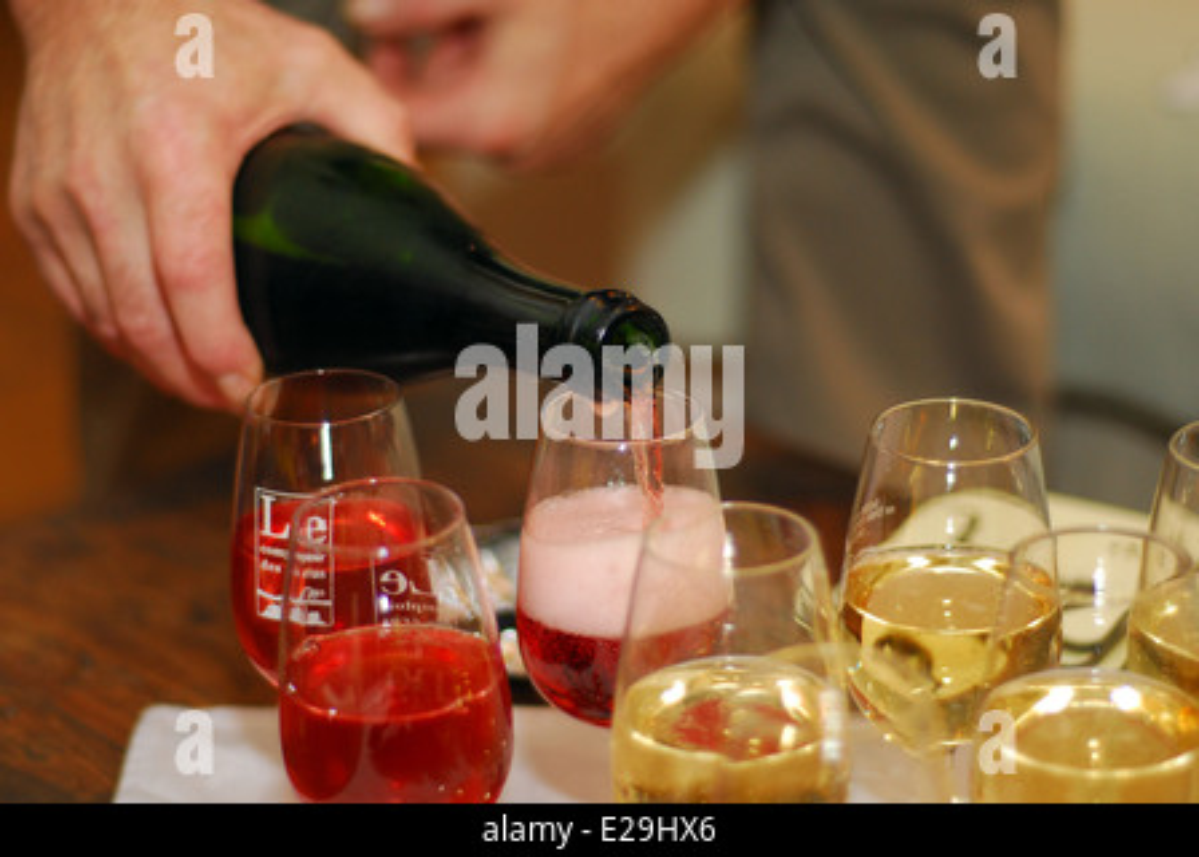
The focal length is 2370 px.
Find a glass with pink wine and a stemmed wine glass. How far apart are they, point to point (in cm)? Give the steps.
Glass with pink wine: pixel (598, 531), depth ≈ 70.1 cm
Stemmed wine glass: pixel (940, 563), depth ≈ 69.5 cm
Gap across the image ≈ 10.1 cm
Depth gap = 70.1 - 69.5 = 0.6 cm
Straight-line distance = √(gap across the image² + depth gap²) = √(10.1² + 0.6²) = 10.1 cm
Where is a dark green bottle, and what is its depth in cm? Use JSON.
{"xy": [389, 271], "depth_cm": 79.7}
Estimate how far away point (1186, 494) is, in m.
0.67
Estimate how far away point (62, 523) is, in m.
0.93
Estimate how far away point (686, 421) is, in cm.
70.9
